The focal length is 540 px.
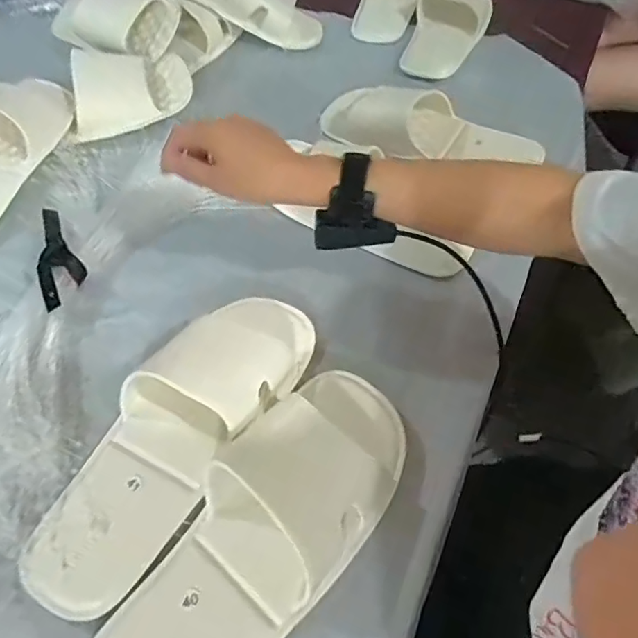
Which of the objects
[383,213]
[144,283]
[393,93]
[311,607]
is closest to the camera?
[311,607]

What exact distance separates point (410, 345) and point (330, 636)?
25.9 cm

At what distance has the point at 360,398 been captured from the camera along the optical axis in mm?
454

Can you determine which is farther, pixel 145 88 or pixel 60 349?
pixel 145 88

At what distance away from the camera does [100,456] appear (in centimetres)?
44.3

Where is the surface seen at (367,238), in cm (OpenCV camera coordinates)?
(4.3, -7.0, 46.3)

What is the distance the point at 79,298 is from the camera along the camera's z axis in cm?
54.0

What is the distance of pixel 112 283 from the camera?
1.820ft

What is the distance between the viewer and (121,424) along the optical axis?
0.456 metres

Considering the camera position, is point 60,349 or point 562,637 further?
point 60,349

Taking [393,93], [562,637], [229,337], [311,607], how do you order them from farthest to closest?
[393,93] > [229,337] > [311,607] > [562,637]

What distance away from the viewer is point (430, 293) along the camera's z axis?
53.8 centimetres

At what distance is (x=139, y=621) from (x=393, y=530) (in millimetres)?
184

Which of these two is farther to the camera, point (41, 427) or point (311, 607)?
point (41, 427)

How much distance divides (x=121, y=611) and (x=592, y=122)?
109.8cm

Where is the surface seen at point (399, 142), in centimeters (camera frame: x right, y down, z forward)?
(9.7, -21.4, 63.2)

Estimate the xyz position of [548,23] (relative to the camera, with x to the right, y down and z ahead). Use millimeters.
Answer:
(410, -529, 904)

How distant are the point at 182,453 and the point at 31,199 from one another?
0.367 m

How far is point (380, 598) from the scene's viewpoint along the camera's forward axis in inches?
15.46

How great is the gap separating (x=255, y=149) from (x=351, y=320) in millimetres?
212

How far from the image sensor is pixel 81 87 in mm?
668

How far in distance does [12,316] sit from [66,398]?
0.112 m

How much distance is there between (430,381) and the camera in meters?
0.482
